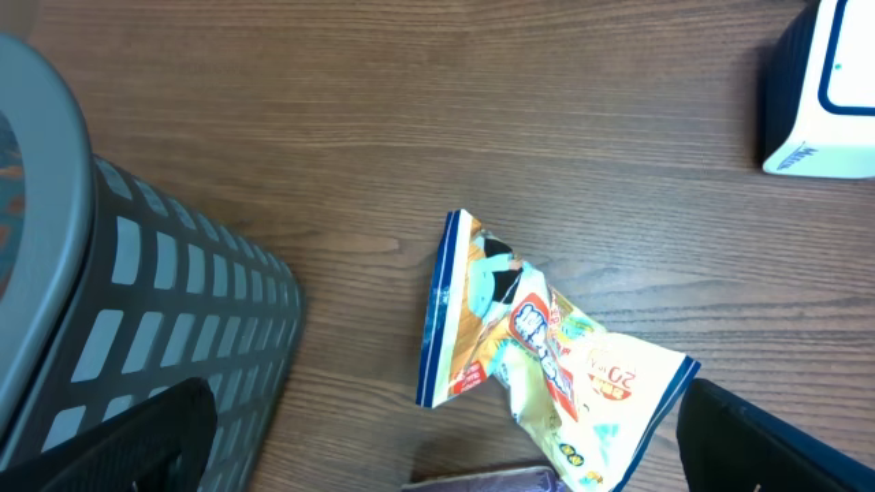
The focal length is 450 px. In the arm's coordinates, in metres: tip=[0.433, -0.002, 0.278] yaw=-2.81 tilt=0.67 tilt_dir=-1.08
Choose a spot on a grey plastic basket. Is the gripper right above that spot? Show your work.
Grey plastic basket: at (151, 302)
Spot straight below the gripper: (476, 361)
Gap right in the picture ≈ -0.130 m
Gap up in the picture ≈ 0.028 m
Picture right, in the arm's axes = (cos(yaw), sin(yaw)) = (cos(-2.81), sin(-2.81)) = (-0.946, -0.326)
Picture up, in the arm's axes = (-sin(yaw), cos(yaw)) = (0.326, -0.946)
Move = gap right * picture right + gap up * picture up = -0.130 * (-0.946, -0.326) + 0.028 * (0.326, -0.946) = (0.132, 0.016) m
New position = tip + move = (0.433, -0.002) + (0.132, 0.016) = (0.565, 0.014) m
Distance to move = sqrt(0.132^2 + 0.016^2) = 0.133 m
Lined up (within 0.02 m)? 0.133 >= 0.02, so no
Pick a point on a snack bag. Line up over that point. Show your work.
Snack bag: at (596, 383)
Spot straight below the gripper: (476, 361)
Gap right in the picture ≈ 0.084 m
Gap up in the picture ≈ -0.016 m
Picture right, in the arm's axes = (cos(yaw), sin(yaw)) = (cos(-2.81), sin(-2.81)) = (-0.946, -0.326)
Picture up, in the arm's axes = (-sin(yaw), cos(yaw)) = (0.326, -0.946)
Move = gap right * picture right + gap up * picture up = 0.084 * (-0.946, -0.326) + (-0.016) * (0.326, -0.946) = (-0.085, -0.012) m
New position = tip + move = (0.433, -0.002) + (-0.085, -0.012) = (0.348, -0.014) m
Distance to move = sqrt((-0.085)^2 + (-0.012)^2) = 0.086 m
Lined up already (within 0.02 m)? 0.086 >= 0.02, so no
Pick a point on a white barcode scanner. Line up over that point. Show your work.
White barcode scanner: at (818, 111)
Spot straight below the gripper: (476, 361)
Gap right in the picture ≈ 0.235 m
Gap up in the picture ≈ 0.168 m
Picture right, in the arm's axes = (cos(yaw), sin(yaw)) = (cos(-2.81), sin(-2.81)) = (-0.946, -0.326)
Picture up, in the arm's axes = (-sin(yaw), cos(yaw)) = (0.326, -0.946)
Move = gap right * picture right + gap up * picture up = 0.235 * (-0.946, -0.326) + 0.168 * (0.326, -0.946) = (-0.168, -0.236) m
New position = tip + move = (0.433, -0.002) + (-0.168, -0.236) = (0.265, -0.238) m
Distance to move = sqrt((-0.168)^2 + (-0.236)^2) = 0.290 m
Lined up already (within 0.02 m)? 0.290 >= 0.02, so no
